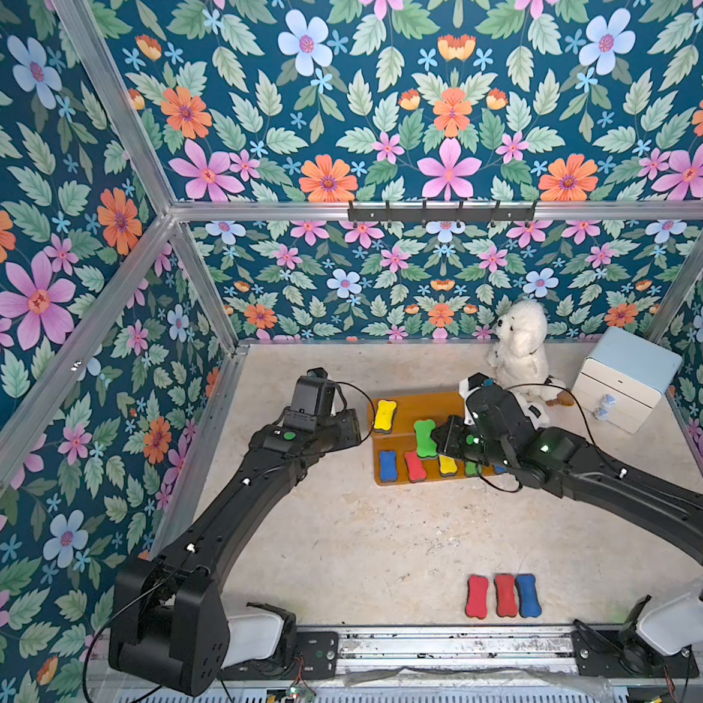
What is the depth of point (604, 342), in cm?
101.3
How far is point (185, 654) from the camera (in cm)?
40.6
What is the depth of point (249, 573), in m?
0.848
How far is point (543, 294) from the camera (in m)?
1.157
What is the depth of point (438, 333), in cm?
125.0
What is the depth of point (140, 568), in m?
0.420
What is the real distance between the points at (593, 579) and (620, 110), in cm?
88.0
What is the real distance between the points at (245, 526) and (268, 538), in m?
0.445
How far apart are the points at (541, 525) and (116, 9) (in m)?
1.176
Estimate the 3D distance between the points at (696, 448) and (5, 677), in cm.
135.2
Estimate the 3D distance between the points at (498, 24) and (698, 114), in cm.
41.4
